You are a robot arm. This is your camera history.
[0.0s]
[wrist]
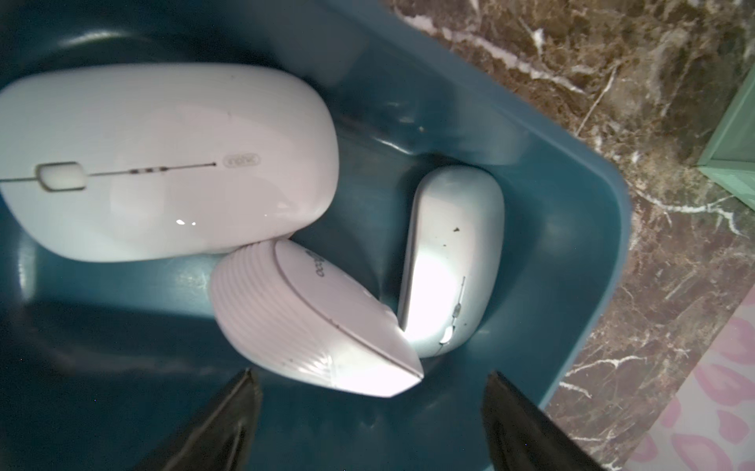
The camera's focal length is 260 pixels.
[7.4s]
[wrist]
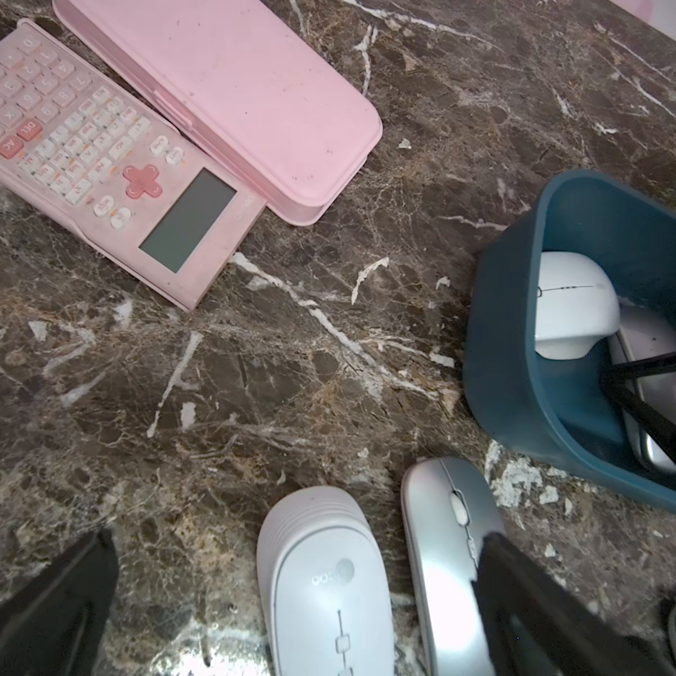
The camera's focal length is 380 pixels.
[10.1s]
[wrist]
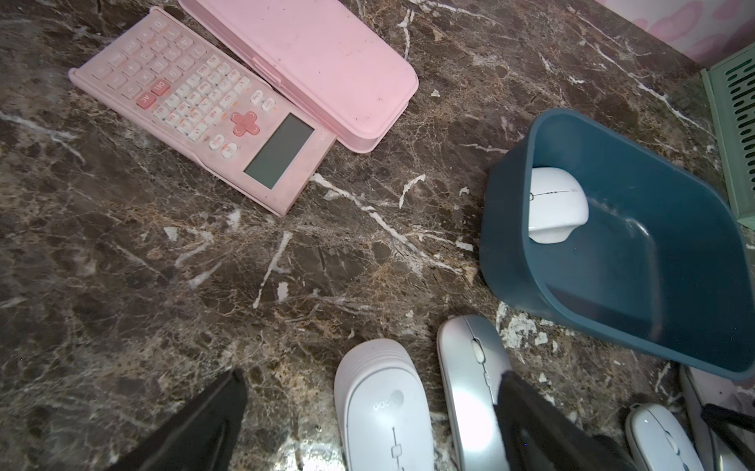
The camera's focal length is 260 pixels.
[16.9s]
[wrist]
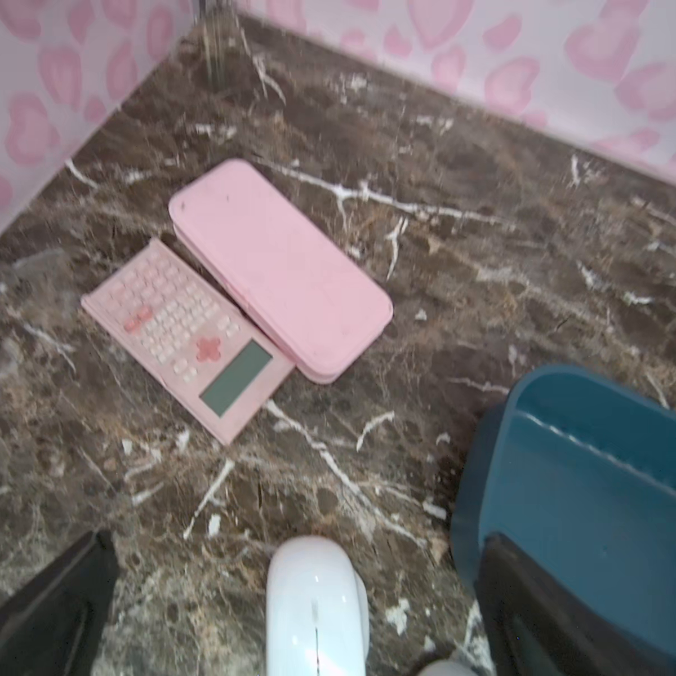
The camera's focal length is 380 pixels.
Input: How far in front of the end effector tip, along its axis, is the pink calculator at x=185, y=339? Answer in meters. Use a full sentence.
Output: The fingertips would draw even with the pink calculator at x=185, y=339 after a forward move of 0.199 metres.
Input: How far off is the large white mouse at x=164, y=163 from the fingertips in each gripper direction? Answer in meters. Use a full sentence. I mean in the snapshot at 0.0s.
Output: For the tool tip to get to the large white mouse at x=164, y=163, move it 0.063 metres to the left, 0.070 metres up and 0.020 metres forward.
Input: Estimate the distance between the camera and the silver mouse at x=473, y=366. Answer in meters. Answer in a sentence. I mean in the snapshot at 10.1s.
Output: The camera's distance to the silver mouse at x=473, y=366 comes out to 0.193 metres.
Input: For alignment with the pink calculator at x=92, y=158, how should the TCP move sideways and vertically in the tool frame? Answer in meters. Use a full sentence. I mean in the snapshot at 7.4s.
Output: Pointing the fingers straight at the pink calculator at x=92, y=158 calls for a shift of 0.105 metres to the left and 0.077 metres up.
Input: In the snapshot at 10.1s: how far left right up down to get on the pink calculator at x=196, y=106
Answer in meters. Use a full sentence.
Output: The end effector points straight at the pink calculator at x=196, y=106 after shifting 0.122 metres to the left and 0.080 metres up.
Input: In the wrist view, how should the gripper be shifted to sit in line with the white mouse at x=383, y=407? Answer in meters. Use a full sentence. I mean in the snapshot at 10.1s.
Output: To face the white mouse at x=383, y=407 head-on, the hand should translate 0.009 metres to the right and 0.076 metres down.
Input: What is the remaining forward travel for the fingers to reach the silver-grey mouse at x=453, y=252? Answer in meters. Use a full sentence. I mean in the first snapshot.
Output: The forward offset of the silver-grey mouse at x=453, y=252 from the gripper's fingertips along the gripper's pointing direction is 0.054 metres.
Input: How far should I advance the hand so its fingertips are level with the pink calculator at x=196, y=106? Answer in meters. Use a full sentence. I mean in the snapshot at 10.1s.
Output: Along where the gripper points, the separation between its tips and the pink calculator at x=196, y=106 is 0.144 metres.
